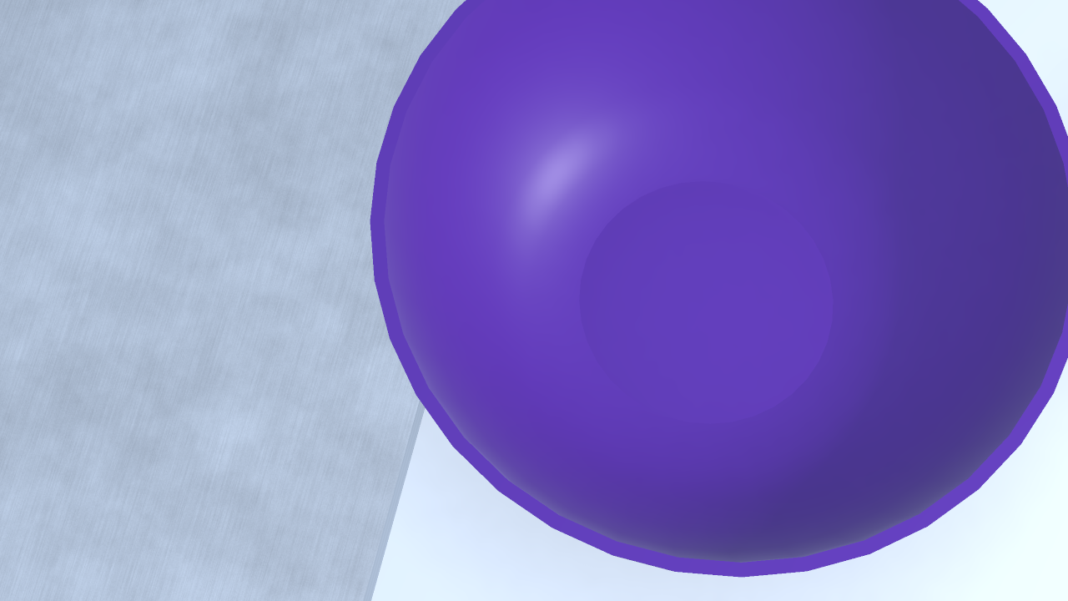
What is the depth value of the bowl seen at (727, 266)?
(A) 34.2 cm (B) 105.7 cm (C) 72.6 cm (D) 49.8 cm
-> (D) 49.8 cm
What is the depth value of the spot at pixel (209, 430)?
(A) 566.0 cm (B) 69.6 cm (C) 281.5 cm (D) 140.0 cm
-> (D) 140.0 cm
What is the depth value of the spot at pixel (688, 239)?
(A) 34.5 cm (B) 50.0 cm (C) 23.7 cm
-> (B) 50.0 cm
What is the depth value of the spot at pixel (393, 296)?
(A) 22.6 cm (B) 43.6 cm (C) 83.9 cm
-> (B) 43.6 cm
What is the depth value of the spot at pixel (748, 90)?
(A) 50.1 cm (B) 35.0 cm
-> (A) 50.1 cm
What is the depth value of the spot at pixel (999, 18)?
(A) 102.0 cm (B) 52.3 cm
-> (B) 52.3 cm
